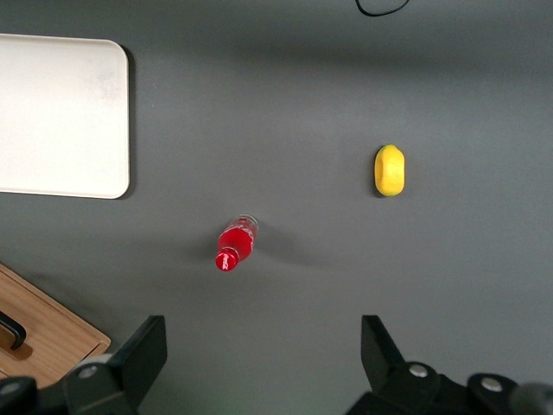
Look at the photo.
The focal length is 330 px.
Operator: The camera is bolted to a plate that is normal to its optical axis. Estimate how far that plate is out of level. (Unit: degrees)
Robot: 10
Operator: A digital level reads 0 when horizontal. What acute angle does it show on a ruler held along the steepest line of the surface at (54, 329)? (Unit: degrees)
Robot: 89
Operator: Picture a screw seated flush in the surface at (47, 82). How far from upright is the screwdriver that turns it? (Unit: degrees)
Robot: 1
